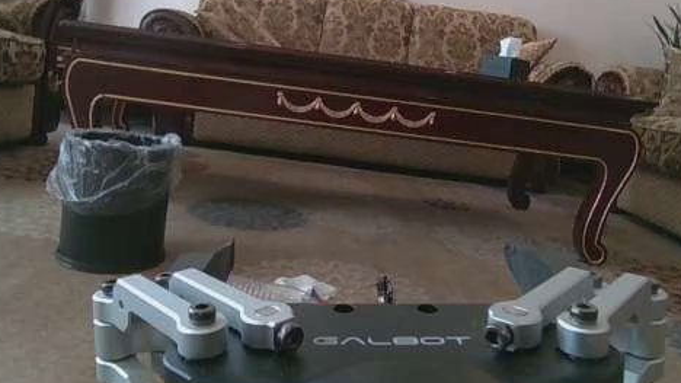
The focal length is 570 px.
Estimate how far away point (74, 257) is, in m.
1.126
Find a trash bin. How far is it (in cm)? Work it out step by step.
Pixel: (112, 178)
Edge pixels: (57, 199), (166, 205)
Apparent span = √((166 - 57)² + (205 - 199)²) = 109 px
Actual span ≈ 20.9 cm
Distance = focal length × actual span / apparent span = 570 × 20.9 / 109 = 109.3 cm
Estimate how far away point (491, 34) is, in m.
3.312
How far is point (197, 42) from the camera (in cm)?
150.4
